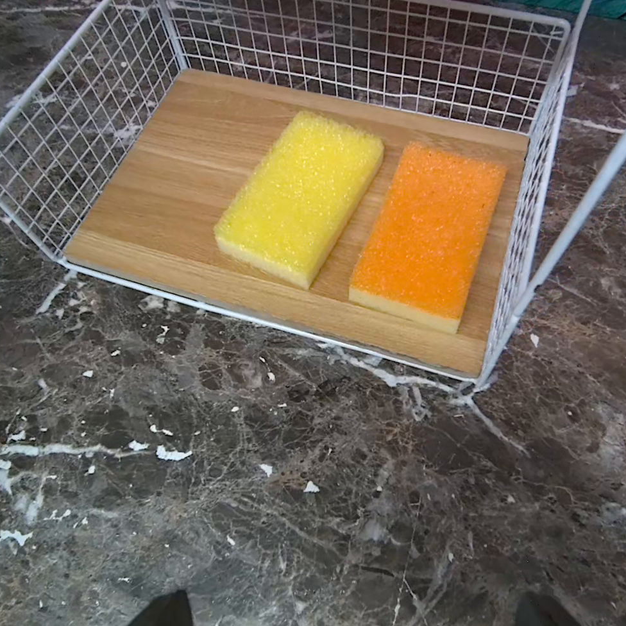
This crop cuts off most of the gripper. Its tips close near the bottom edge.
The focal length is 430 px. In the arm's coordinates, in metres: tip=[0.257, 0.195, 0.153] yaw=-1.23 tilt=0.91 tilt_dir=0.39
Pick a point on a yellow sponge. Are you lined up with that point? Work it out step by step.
Yellow sponge: pixel (298, 197)
Going straight down, the gripper lands at: (362, 604)
Offset right in the picture ≈ -0.036 m
Offset up in the picture ≈ 0.225 m
Picture right, in the arm's axes = (cos(yaw), sin(yaw)) = (cos(-1.23), sin(-1.23)) = (0.334, -0.942)
Picture up, in the arm's axes = (-sin(yaw), cos(yaw)) = (0.942, 0.334)
Move = offset right × picture right + offset up × picture up = -0.036 × (0.334, -0.942) + 0.225 × (0.942, 0.334) = (0.200, 0.109) m
Target = tip + move = (0.257, 0.195) + (0.200, 0.109) = (0.457, 0.304) m
Distance to move = √(0.200² + 0.109²) = 0.228 m
Lined up (within 0.02 m)? 0.228 ≥ 0.02, so no
